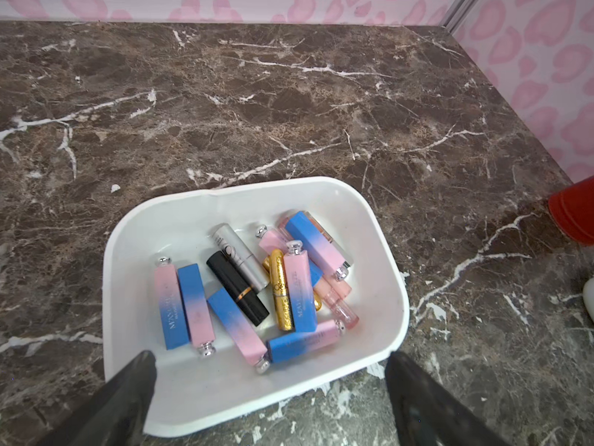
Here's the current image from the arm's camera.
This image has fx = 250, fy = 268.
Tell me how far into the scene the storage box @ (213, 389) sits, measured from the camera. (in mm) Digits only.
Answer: 217
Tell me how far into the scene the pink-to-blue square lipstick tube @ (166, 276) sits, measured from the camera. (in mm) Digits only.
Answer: 237
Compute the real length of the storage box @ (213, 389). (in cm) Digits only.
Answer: 24.5
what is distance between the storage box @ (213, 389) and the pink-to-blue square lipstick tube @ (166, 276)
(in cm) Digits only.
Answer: 10.3
